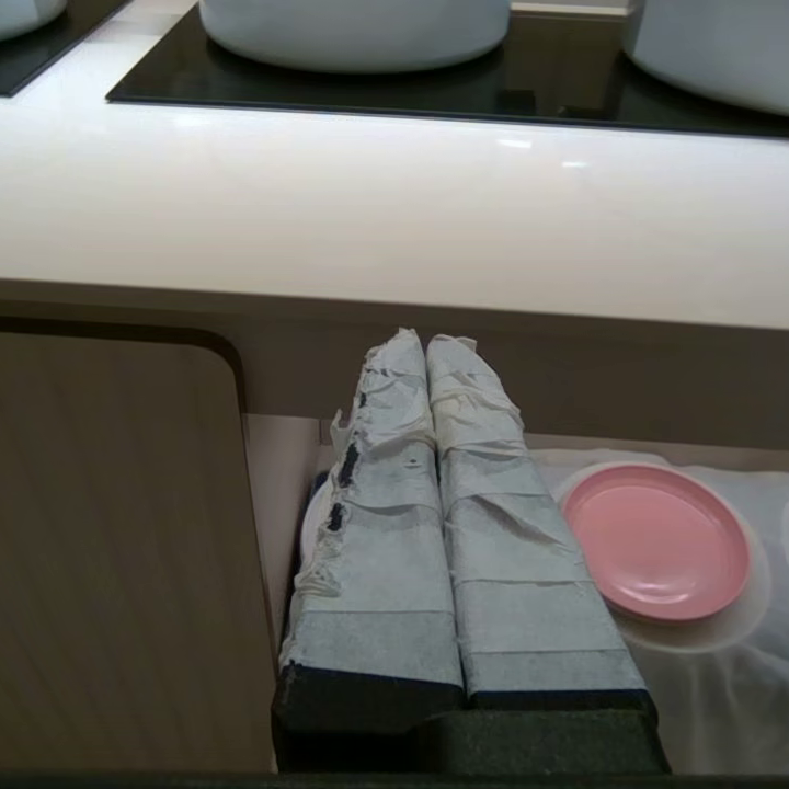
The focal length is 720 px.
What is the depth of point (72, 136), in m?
0.567
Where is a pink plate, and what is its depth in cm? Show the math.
Pixel: (658, 533)
Edge pixels: (628, 464), (696, 619)
Span in the image = √((696 − 628)² + (619 − 464)²) = 169 px
True span ≈ 19.3 cm
Distance from the camera = focal length × true span ÷ span in the image = 720 × 19.3 ÷ 169 = 82.2 cm
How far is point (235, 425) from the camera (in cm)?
47.6
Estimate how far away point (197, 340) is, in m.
0.436
